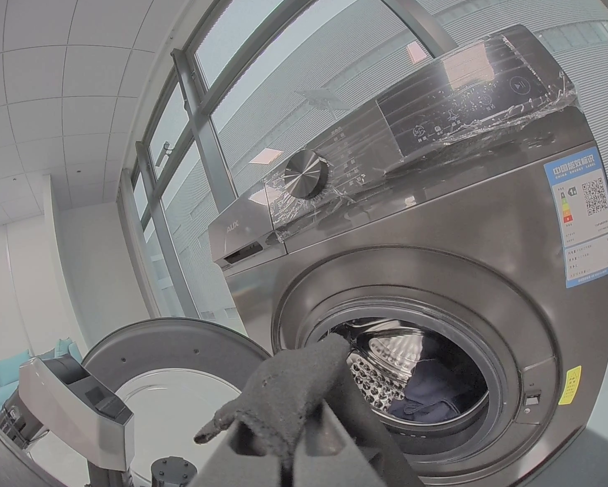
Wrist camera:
Where along the depth axis is the point at x=157, y=75, counting from the camera?
A. 166.6 cm
B. 304.1 cm
C. 50.0 cm
D. 91.3 cm
A. 166.6 cm

Where along the depth axis is the point at x=262, y=161, counting from the camera?
A. 69.2 cm
B. 133.0 cm
B. 133.0 cm

Where along the depth axis is the point at x=428, y=207, counting from the camera?
A. 19.2 cm
B. 30.7 cm
A. 19.2 cm

Where along the depth axis is the point at x=175, y=423, counting from the camera?
A. 43.9 cm
B. 24.7 cm
B. 24.7 cm

Where along the depth axis is the point at x=415, y=140, counting from the camera?
A. 10.9 cm
B. 18.0 cm
C. 29.8 cm
B. 18.0 cm

Where along the depth axis is the point at x=127, y=209, counting from the camera?
A. 269.5 cm
B. 86.6 cm
C. 152.8 cm
D. 475.2 cm
A. 269.5 cm

From the camera, how far is the point at x=357, y=170?
A. 22.1 cm
B. 11.5 cm
A. 22.1 cm

How far do you reckon the point at x=175, y=423 is from the point at x=428, y=207?
A. 46.9 cm
B. 207.8 cm
C. 437.3 cm
D. 98.7 cm
A. 46.9 cm

